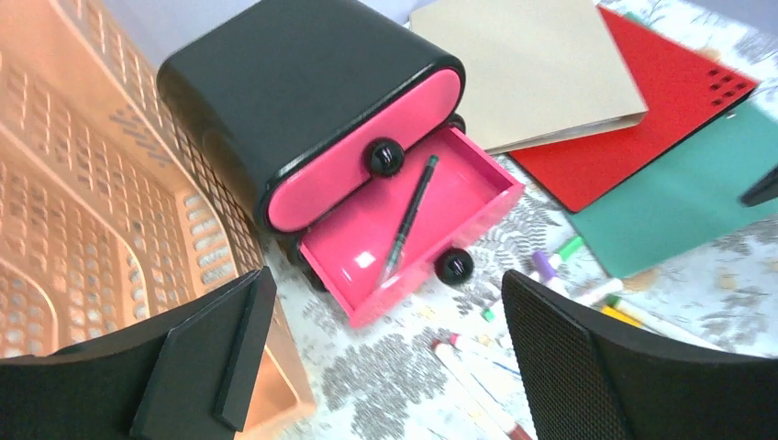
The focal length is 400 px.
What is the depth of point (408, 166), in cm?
37.0
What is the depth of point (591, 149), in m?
0.42
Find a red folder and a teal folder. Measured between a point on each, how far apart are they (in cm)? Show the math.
Red folder: at (693, 89), depth ≈ 41.7 cm
Teal folder: at (673, 208), depth ≈ 38.4 cm
Offset in the image plane ≈ 13.6 cm
Depth offset = 41.7 - 38.4 = 3.3 cm
Total distance = √(offset in the image plane² + depth offset²) = √(13.6² + 3.3²) = 14.0 cm
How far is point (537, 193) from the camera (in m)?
0.42
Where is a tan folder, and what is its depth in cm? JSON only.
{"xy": [552, 92], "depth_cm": 44.4}
